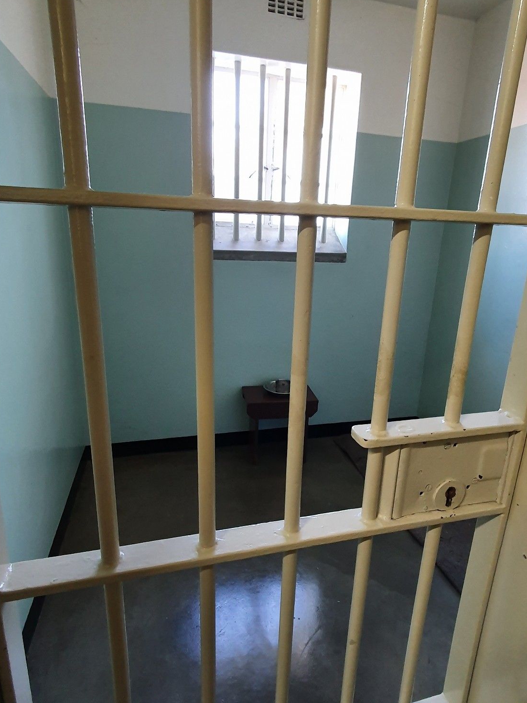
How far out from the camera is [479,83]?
2.42 meters

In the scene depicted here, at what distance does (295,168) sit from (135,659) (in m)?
2.79

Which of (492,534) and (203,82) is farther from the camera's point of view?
(492,534)

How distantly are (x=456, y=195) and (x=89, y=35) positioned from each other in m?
2.42

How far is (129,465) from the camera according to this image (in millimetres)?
2686

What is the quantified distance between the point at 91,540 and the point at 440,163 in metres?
3.16

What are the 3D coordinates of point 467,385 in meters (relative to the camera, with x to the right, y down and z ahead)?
(1.41, 0.23, 2.68)

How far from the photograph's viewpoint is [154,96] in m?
2.20

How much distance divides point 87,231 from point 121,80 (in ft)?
7.41

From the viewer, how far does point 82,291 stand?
0.46 m

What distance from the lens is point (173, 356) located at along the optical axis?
266 cm

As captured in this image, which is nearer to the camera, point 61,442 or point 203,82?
point 203,82

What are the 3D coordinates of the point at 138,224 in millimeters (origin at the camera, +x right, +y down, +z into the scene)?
(-727, -757, 2342)

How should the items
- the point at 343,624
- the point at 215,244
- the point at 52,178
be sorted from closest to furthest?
the point at 343,624
the point at 52,178
the point at 215,244

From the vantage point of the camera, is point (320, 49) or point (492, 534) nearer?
point (320, 49)

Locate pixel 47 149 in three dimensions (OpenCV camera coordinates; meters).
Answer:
(-1.08, -1.02, 2.01)

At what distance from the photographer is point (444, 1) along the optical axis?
2243mm

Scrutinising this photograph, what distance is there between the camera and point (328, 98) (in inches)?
102

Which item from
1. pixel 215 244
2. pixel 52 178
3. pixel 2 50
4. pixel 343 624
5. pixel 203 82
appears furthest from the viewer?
pixel 215 244

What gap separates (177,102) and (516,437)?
2.41 metres

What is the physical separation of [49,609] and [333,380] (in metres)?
2.06

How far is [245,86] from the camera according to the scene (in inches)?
99.8

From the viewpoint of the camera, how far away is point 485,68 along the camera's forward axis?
2.35 metres
